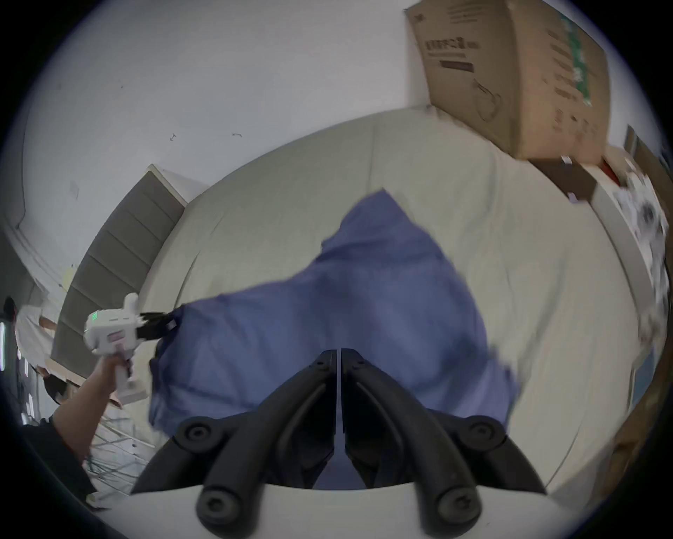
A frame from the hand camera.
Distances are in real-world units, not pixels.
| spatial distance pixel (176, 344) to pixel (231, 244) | 28.4 cm |
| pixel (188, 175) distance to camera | 88.4 cm |
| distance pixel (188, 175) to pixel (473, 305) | 139.1 cm |
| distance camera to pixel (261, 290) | 33.1 cm |
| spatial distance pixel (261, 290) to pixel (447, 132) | 65.7 cm |
